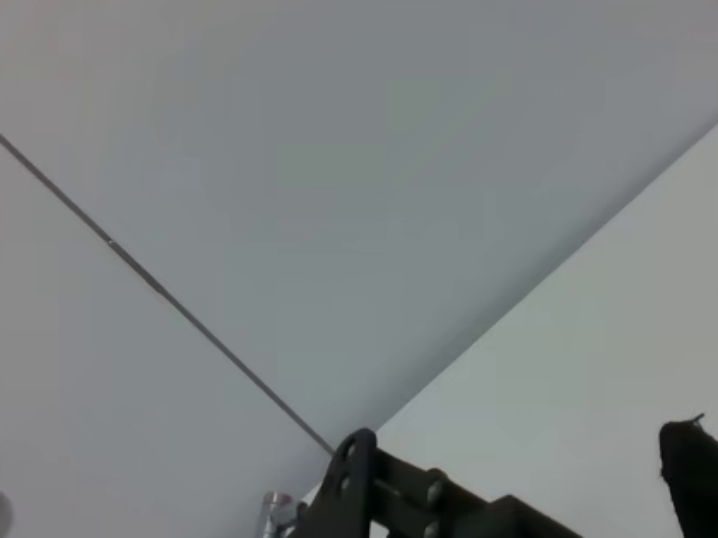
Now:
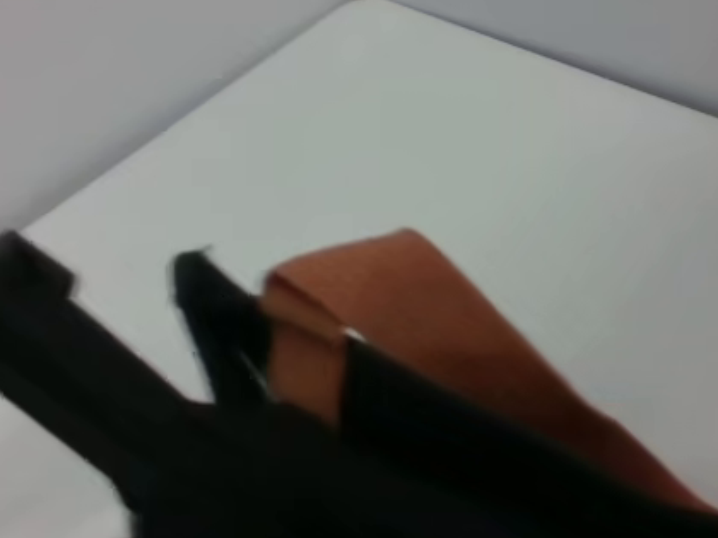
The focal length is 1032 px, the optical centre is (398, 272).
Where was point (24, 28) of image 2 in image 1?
[467, 156]
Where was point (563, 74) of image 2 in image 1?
out of view
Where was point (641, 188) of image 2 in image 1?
out of view
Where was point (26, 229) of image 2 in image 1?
[479, 348]
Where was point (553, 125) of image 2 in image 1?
out of view
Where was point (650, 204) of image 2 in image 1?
out of view
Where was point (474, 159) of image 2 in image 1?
out of view
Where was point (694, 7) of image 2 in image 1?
out of view
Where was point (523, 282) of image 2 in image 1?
out of view
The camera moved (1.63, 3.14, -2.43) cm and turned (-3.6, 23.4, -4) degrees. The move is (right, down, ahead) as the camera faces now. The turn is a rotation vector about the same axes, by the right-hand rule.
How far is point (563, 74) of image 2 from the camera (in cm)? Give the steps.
Same point in image 1: out of view, so can't triangulate
Estimated depth: about 62.9 cm
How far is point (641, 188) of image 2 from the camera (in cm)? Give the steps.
Same point in image 1: out of view, so can't triangulate
Estimated depth: about 53.5 cm
